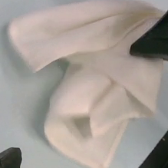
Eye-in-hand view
Seen from the camera, the napkin at column 107, row 77 lies at a depth of 38 cm.
In this image, the depth of the spot at pixel column 87, row 129 is roughly 38 cm.
From where the picture was taken, the spot at pixel column 52, row 79 is about 41 cm away.
As far as I can tell, the spot at pixel column 75, row 75 is 38 cm from the camera.
The camera's distance to the spot at pixel column 136, row 160 comes out to 43 cm.
The estimated depth of the spot at pixel column 52, row 148 from the camera is 37 cm.
